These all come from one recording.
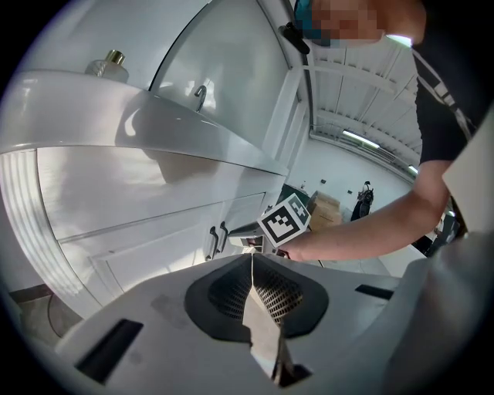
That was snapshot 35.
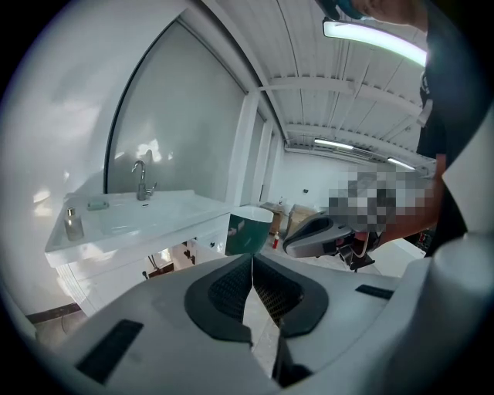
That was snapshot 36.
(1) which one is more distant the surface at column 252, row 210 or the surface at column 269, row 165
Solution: the surface at column 269, row 165
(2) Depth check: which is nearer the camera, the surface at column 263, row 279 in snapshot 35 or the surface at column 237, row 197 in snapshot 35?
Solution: the surface at column 263, row 279 in snapshot 35
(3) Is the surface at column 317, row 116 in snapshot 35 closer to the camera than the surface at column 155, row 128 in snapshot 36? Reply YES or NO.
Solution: NO
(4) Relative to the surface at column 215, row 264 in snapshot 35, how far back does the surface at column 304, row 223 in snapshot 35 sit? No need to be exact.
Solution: ~0.11 metres
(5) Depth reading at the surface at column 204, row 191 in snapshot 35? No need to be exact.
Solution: ~0.21 metres
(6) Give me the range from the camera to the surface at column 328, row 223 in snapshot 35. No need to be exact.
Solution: ~1.81 metres
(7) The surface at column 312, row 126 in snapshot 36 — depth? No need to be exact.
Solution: ~2.71 metres
